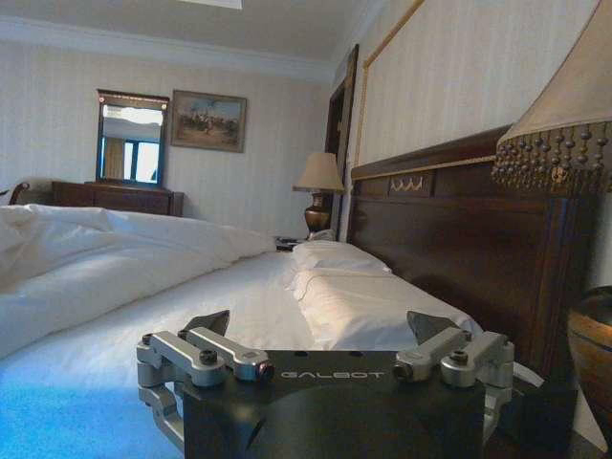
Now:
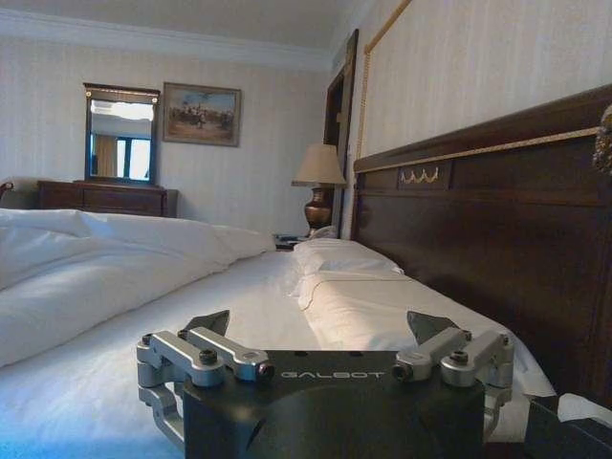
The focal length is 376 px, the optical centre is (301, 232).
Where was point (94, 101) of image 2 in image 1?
[106, 106]
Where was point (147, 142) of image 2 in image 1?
[155, 146]
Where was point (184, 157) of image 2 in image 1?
[190, 161]
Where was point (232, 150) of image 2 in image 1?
[237, 156]
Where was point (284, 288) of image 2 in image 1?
[282, 284]
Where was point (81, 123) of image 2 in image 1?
[94, 127]
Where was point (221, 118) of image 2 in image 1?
[227, 124]
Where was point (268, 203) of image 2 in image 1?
[270, 207]
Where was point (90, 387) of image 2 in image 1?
[119, 352]
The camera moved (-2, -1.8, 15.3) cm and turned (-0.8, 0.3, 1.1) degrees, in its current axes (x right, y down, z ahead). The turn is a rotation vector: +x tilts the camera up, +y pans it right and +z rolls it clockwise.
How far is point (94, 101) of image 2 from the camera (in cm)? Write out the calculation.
Same point in image 1: (106, 106)
Lens distortion: small
Corrected for the turn = (106, 106) rotated by (0.8, -0.3, -1.1) degrees = (100, 104)
Disparity in x = 100 - 94 = 6 px, too small to triangulate
Depth by eye ≈ 382.6 cm
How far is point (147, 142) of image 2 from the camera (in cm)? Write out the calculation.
Same point in image 1: (155, 146)
Lens distortion: small
Corrected for the turn = (155, 146) rotated by (0.8, -0.3, -1.1) degrees = (151, 143)
Disparity in x = 151 - 147 = 4 px, too small to triangulate
Depth by eye ≈ 393.4 cm
